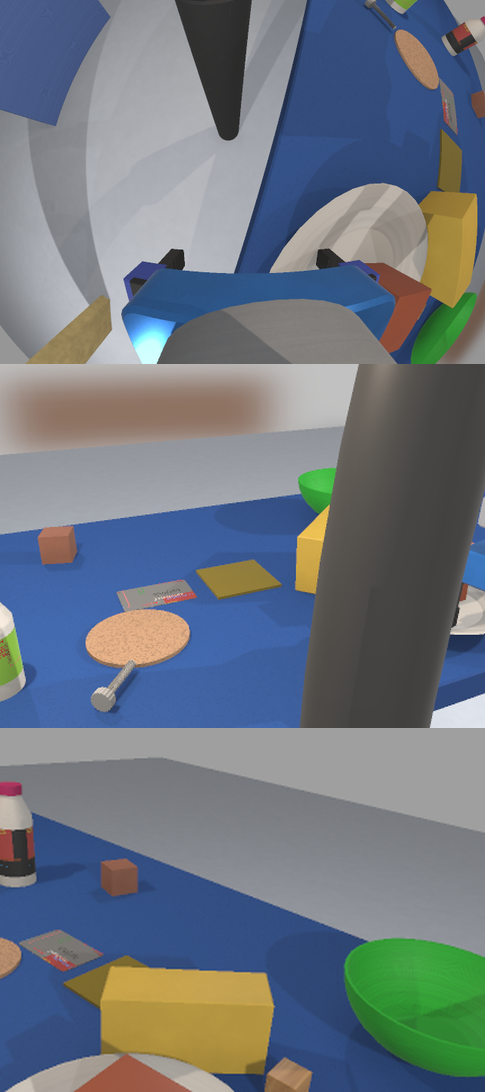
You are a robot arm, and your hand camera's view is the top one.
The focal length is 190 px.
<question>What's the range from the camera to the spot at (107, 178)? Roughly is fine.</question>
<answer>I'd estimate 79 cm.</answer>
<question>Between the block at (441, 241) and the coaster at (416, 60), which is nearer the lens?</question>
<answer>It's the block.</answer>
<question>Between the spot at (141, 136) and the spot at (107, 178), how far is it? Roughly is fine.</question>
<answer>Roughly 28 cm in a straight line.</answer>
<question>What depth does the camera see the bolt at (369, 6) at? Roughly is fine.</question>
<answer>The camera is 15 cm from the bolt at (369, 6).</answer>
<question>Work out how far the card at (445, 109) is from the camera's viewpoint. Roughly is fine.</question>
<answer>The camera is 16 cm from the card at (445, 109).</answer>
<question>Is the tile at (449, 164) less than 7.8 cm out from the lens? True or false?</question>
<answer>false</answer>
